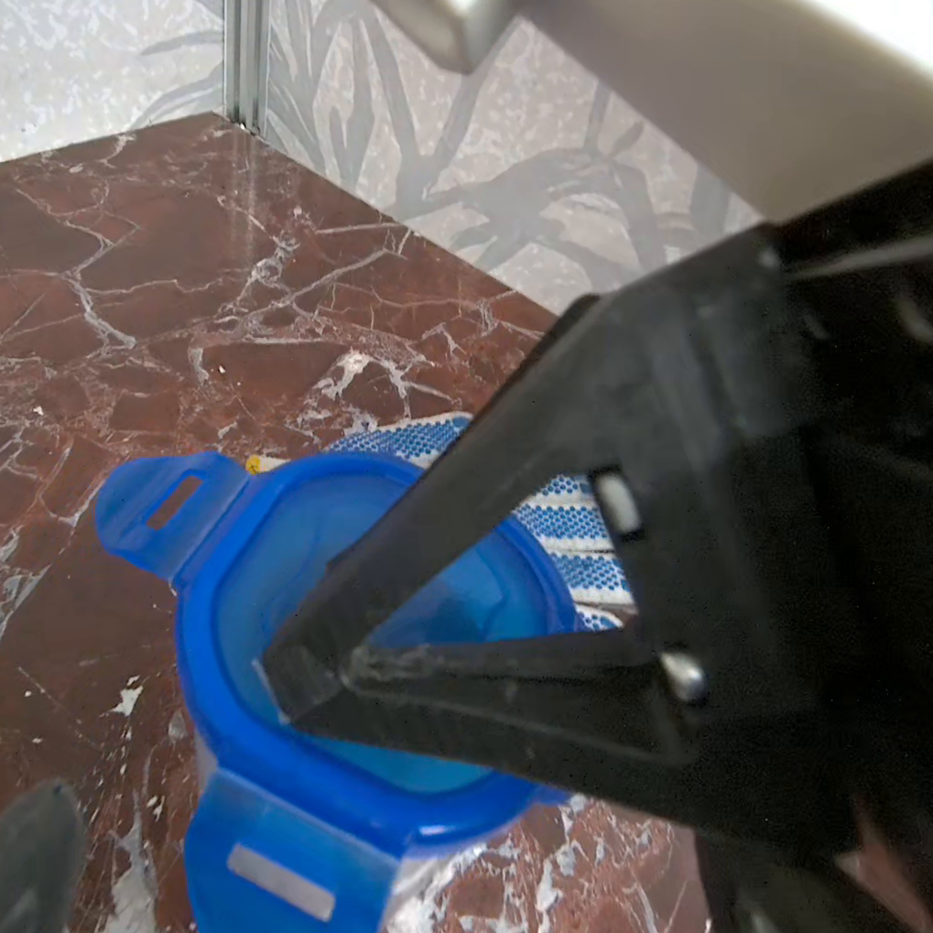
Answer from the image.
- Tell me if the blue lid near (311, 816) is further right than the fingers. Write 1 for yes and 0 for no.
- 0
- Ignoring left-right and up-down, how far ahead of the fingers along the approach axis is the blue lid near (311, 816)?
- About 0.2 inches along the axis.
